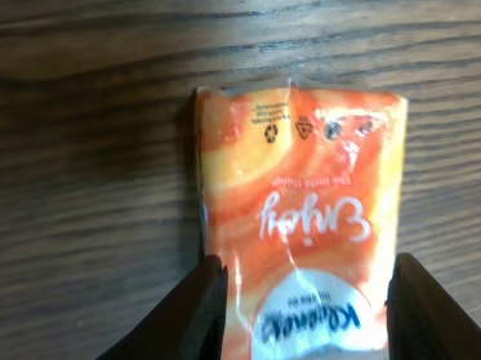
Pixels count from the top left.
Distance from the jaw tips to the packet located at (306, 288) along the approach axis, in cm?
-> 0.8 cm
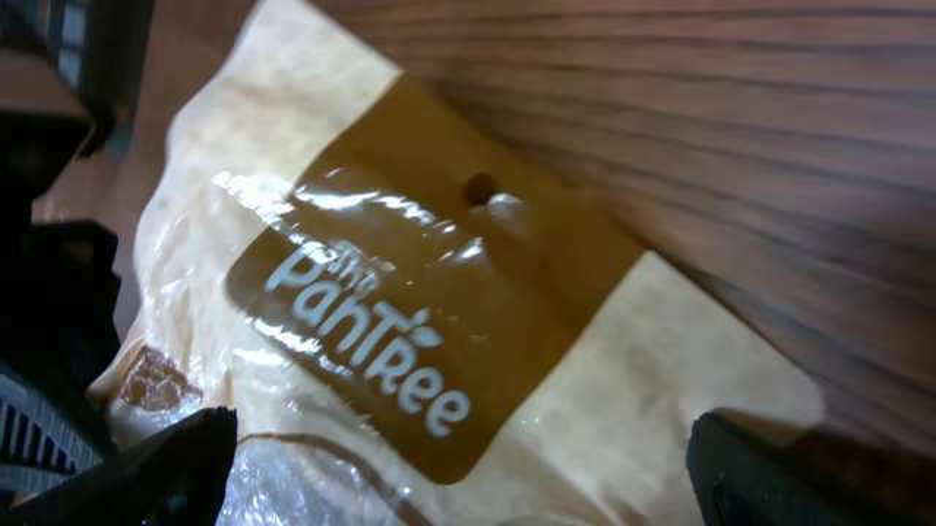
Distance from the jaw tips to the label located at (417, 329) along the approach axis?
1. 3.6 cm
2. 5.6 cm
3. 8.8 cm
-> 1
